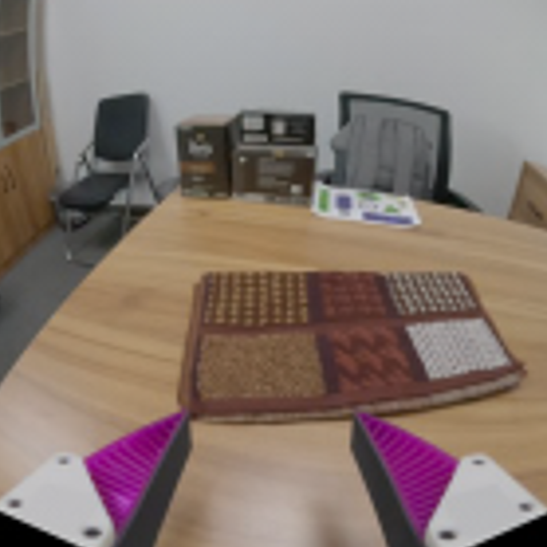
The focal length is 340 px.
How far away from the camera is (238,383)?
295mm

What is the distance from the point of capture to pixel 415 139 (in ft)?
3.205

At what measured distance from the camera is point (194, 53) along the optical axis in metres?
1.489

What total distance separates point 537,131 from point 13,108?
307.1 centimetres

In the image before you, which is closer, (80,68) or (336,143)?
(336,143)

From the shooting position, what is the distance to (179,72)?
61.52 inches

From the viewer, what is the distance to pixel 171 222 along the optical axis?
56.2 cm

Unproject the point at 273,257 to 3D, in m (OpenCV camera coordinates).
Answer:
(0.000, -0.022, 0.479)

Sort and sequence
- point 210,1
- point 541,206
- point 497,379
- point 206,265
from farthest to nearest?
point 210,1 → point 541,206 → point 206,265 → point 497,379

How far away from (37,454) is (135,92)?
194.5cm

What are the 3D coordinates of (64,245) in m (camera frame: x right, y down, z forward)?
(-1.320, -0.186, 1.891)

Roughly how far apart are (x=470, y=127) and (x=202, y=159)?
154.1cm

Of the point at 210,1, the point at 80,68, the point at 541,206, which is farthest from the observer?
the point at 80,68

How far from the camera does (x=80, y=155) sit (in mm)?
1751

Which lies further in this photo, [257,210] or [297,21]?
[297,21]

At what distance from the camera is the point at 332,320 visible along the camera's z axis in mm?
360

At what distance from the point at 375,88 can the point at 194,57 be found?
3.062ft

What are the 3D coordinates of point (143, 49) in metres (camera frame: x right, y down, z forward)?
(-0.712, -1.241, 1.491)

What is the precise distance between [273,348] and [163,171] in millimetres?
1856

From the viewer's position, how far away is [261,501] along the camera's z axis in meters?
0.218

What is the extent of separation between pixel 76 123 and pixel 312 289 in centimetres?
216.0

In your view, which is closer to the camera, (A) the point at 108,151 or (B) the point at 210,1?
(B) the point at 210,1

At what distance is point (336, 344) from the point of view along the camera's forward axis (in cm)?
33.3
